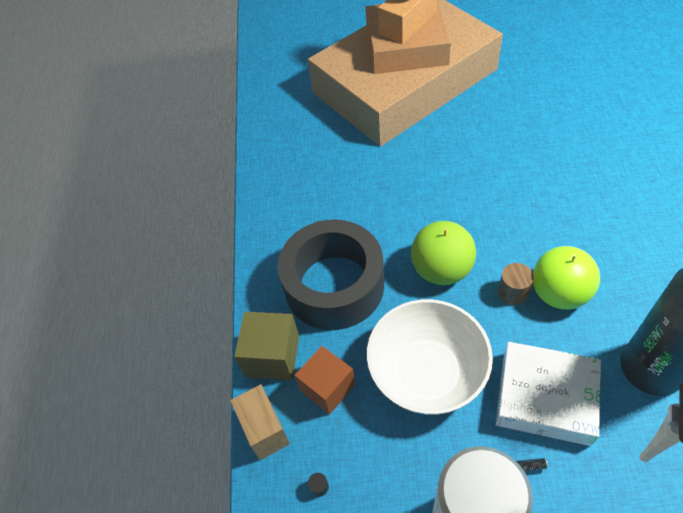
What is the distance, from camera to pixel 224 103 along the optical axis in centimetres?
196.6

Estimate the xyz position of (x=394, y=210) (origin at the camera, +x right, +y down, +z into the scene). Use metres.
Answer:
(0.064, -0.055, 0.730)

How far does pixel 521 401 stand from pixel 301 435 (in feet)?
0.684

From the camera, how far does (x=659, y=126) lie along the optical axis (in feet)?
2.531

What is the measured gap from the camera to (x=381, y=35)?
77.3 centimetres

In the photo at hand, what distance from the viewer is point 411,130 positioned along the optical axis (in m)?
0.803

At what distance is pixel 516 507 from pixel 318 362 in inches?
8.99

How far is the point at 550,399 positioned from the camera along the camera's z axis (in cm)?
55.6

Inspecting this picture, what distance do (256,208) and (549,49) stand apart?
0.483 metres

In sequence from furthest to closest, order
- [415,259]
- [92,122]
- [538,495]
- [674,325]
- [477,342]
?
[92,122], [415,259], [477,342], [538,495], [674,325]

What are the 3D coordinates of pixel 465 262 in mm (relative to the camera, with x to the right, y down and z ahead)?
(128, 6, 625)

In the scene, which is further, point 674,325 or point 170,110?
point 170,110

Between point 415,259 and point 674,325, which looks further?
point 415,259

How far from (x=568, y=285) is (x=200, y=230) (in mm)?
1247

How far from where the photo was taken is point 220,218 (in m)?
1.695

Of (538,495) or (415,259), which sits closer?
(538,495)

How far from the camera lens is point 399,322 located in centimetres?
61.8

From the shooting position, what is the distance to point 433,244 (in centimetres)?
62.4

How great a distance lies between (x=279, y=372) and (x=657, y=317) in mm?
346

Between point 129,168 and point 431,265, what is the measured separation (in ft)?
4.721

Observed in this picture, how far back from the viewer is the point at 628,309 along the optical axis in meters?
0.631

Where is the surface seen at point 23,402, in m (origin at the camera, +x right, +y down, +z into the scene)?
(-0.747, 0.342, 1.430)

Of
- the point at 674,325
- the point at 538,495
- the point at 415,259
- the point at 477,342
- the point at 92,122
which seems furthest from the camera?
the point at 92,122
